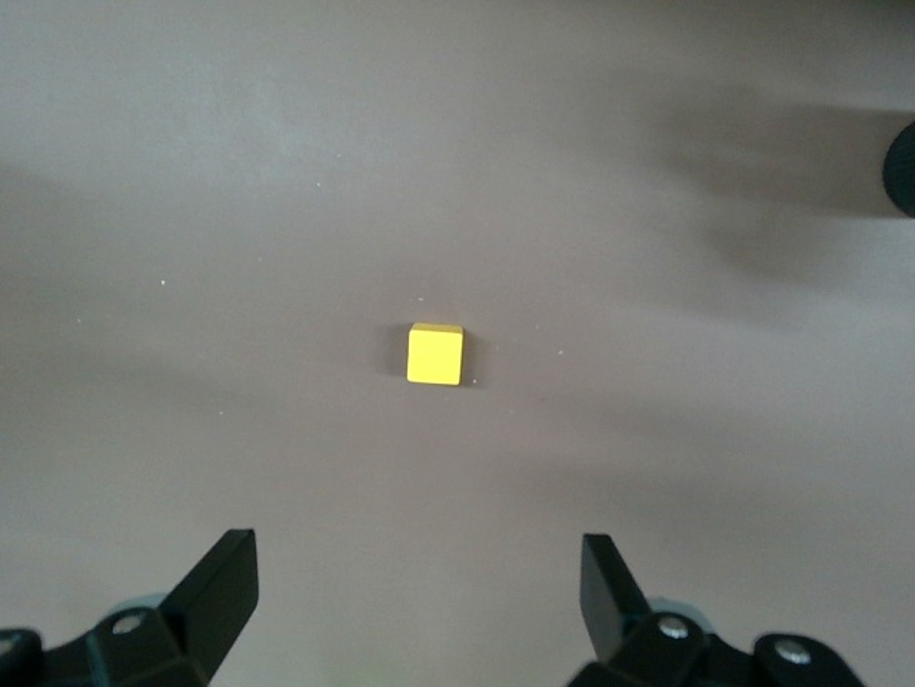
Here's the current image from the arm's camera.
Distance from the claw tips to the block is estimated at 36 centimetres.
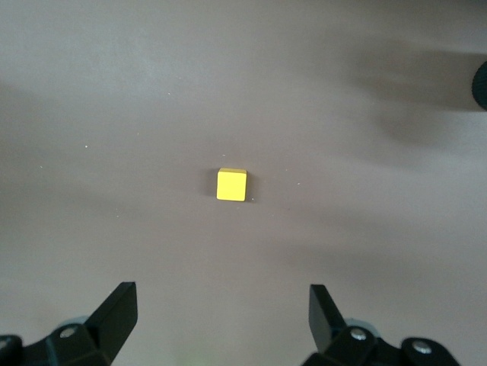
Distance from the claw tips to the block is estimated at 36 centimetres.
